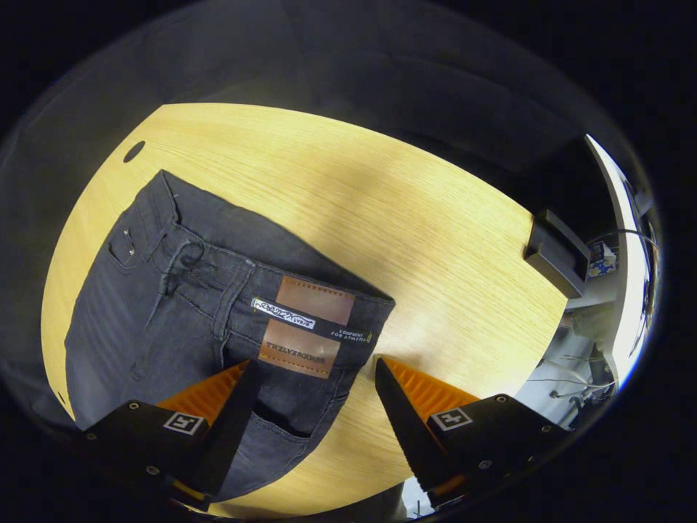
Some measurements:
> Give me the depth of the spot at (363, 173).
About 7.5 inches
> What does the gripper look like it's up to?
It seems to be reaching in to handle or fold a piece of clothing.
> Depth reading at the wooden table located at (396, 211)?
About 7.1 inches
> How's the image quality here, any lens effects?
Strong fisheye distortion with black corners, but the middle of the frame is fairly clear.
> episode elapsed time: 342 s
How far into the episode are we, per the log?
342 s
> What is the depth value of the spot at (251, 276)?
About 5.6 inches
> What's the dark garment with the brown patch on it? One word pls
Jeans
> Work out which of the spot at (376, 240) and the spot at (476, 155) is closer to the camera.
The spot at (376, 240)
